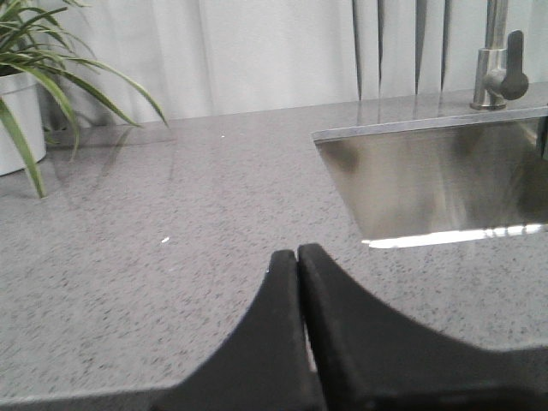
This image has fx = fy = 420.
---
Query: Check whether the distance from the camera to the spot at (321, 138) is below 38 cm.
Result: no
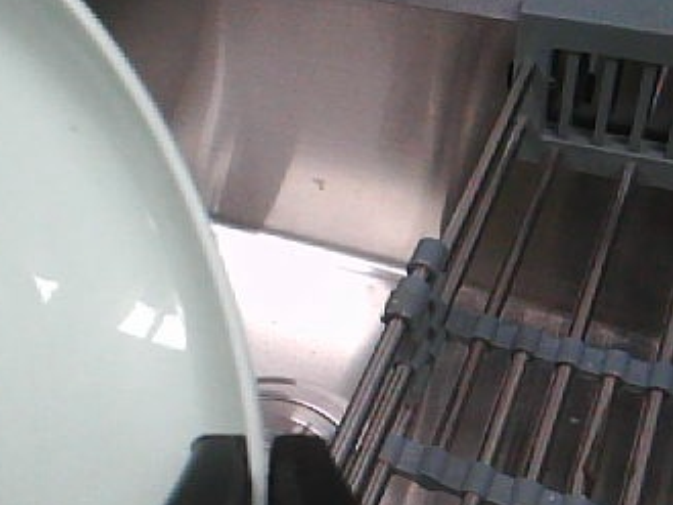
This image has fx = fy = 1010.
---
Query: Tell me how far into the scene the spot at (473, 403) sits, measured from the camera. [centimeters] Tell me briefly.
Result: Depth: 42.2 cm.
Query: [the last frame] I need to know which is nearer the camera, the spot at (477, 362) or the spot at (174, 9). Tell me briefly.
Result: The spot at (477, 362) is the nearer one.
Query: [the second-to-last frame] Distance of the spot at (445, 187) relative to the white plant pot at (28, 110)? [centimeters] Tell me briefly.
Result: Best guess: 59.9 cm.
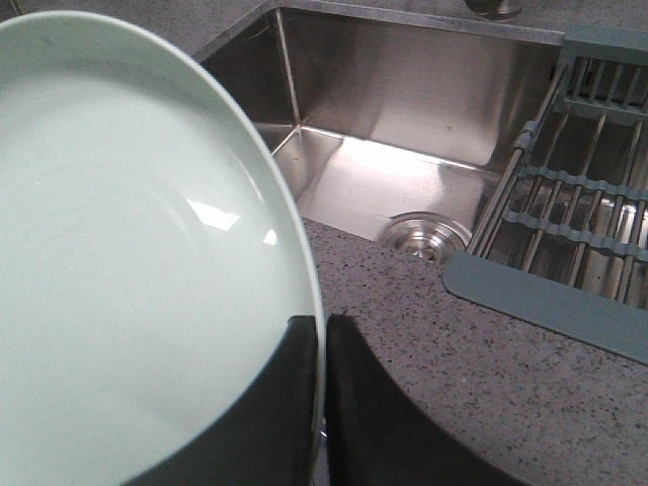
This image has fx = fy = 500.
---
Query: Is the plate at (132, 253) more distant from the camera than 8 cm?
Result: yes
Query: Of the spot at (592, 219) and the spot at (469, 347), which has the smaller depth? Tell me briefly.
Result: Should be the spot at (469, 347).
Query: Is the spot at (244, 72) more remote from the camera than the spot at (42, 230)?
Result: yes
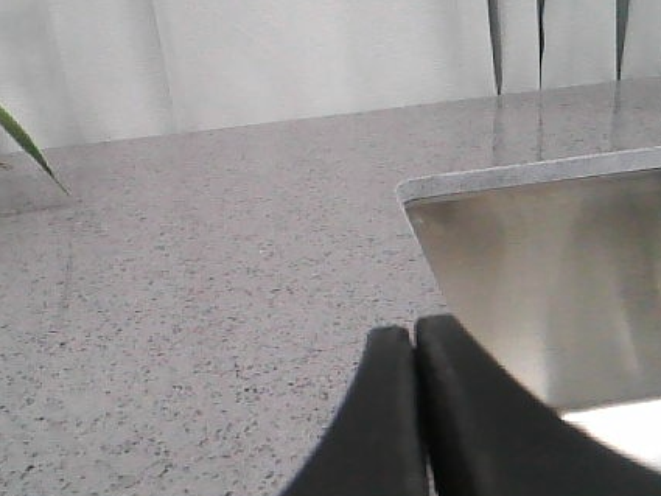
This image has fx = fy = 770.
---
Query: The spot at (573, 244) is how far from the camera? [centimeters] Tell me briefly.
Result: Roughly 51.2 cm.
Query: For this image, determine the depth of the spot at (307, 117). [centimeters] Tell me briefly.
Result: 63.9 cm or so.
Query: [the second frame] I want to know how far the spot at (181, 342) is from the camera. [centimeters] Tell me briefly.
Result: 13.5 cm, roughly.
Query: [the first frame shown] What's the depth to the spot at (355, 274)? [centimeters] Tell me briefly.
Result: Close to 30.1 cm.
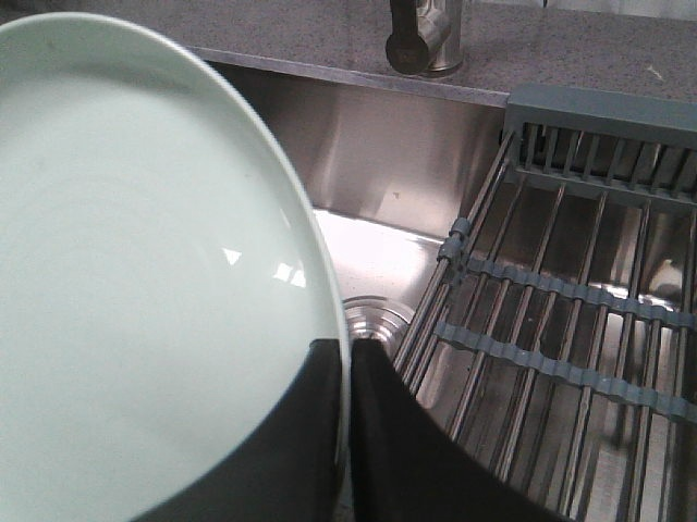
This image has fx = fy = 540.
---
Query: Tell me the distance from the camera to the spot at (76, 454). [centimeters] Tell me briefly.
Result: The spot at (76, 454) sits about 15.3 cm away.
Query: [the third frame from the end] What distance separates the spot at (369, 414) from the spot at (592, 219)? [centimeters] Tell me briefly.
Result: Approximately 44.3 cm.
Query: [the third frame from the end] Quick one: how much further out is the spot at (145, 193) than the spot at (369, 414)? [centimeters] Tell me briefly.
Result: 9.1 cm farther.
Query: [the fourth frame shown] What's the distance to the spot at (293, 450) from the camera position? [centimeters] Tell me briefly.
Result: Close to 27.1 cm.
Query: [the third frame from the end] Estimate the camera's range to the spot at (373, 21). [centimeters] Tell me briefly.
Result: It's about 61.9 cm away.
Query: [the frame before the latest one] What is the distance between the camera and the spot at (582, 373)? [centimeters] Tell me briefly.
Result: Roughly 56.1 cm from the viewpoint.
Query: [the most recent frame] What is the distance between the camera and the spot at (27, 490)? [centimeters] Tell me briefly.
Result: Depth: 15.1 cm.
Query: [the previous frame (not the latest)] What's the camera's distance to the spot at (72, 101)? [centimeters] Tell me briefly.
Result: I'd estimate 61.7 cm.
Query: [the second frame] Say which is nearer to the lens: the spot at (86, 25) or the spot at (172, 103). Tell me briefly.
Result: Closer: the spot at (86, 25)
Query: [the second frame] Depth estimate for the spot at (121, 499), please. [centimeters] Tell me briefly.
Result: Depth: 13.3 cm.
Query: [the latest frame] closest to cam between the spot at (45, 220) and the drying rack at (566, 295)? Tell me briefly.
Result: It looks like the spot at (45, 220) is nearer.
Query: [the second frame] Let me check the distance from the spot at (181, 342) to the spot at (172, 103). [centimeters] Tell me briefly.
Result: That's roughly 48.3 cm.
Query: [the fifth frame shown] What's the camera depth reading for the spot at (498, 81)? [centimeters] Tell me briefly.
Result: Estimated at 47.0 cm.
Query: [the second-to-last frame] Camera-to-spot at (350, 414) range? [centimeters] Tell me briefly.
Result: Its depth is about 8.7 cm.
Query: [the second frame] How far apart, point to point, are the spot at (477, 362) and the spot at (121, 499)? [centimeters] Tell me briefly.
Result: Looks like 30.4 cm.
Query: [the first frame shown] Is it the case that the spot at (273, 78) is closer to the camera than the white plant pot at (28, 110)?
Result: no
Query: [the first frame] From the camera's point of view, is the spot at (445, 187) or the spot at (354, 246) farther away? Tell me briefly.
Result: Probably the spot at (445, 187).
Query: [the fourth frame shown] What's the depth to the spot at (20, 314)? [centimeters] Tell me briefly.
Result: It's about 38.0 cm away.
